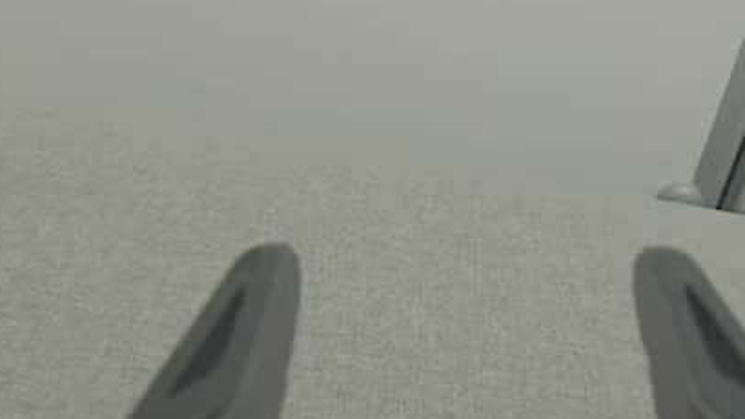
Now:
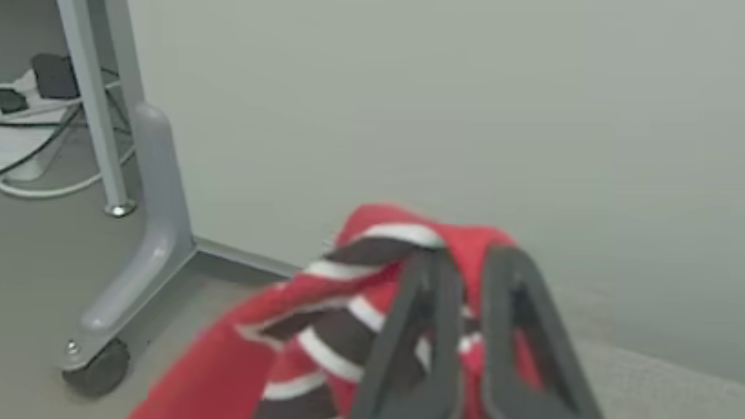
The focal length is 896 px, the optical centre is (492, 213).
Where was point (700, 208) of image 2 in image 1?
[214, 60]
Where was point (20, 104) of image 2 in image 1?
out of view
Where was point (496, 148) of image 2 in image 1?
out of view
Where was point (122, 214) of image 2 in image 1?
out of view
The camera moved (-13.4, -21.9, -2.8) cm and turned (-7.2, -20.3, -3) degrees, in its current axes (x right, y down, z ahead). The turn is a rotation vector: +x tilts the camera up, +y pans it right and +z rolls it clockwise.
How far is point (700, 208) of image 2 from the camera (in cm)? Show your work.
Same point in image 1: (214, 60)
Lens distortion: small
Corrected for the turn = (214, 60) rotated by (7.2, 20.3, 3) degrees = (548, -57)
Disparity in y = -57 − 208 = -265 px
Pixels from centre = -57 − 213 = -270 px
Depth = (focal length × move down − pixels from centre × move ahead) ÷ disparity = (896 × (-21.9) − (-270) × (-2.8)) ÷ (-265) = (-19622.4 − 756) ÷ (-265) = -20378.4 ÷ (-265) = 76.9 cm
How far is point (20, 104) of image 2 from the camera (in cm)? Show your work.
Same point in image 1: out of view, so can't triangulate
Depth ≈ 136.3 cm
